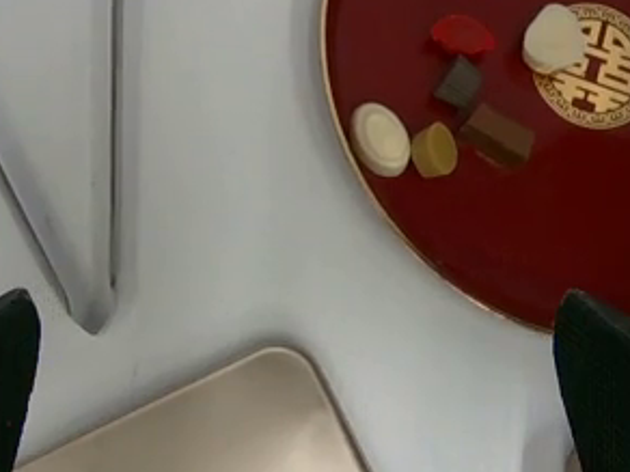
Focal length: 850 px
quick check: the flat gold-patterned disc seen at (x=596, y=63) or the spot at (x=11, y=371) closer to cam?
the spot at (x=11, y=371)
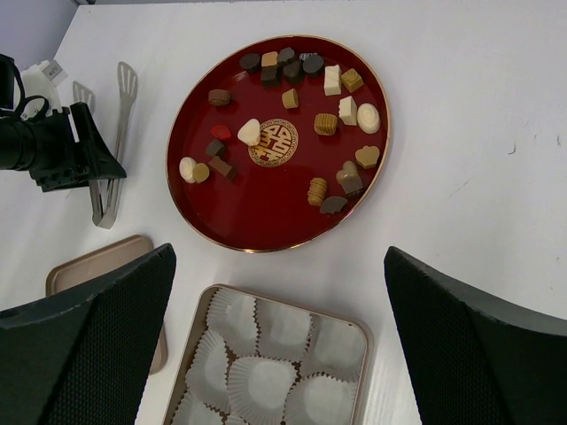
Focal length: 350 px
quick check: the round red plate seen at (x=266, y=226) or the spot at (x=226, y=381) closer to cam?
the spot at (x=226, y=381)
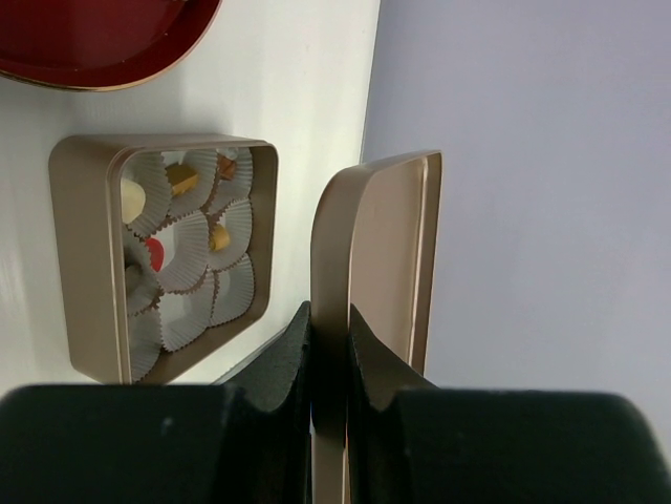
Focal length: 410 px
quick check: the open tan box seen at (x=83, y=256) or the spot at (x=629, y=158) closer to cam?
the open tan box seen at (x=83, y=256)
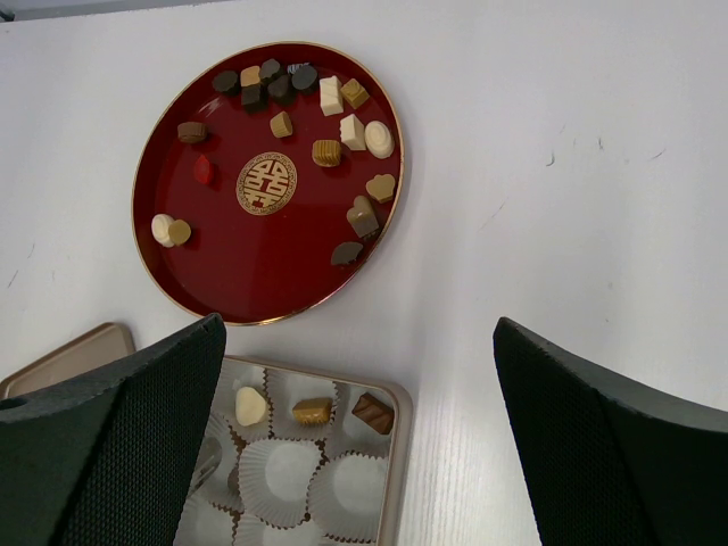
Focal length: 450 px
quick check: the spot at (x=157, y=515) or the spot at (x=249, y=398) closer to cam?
the spot at (x=157, y=515)
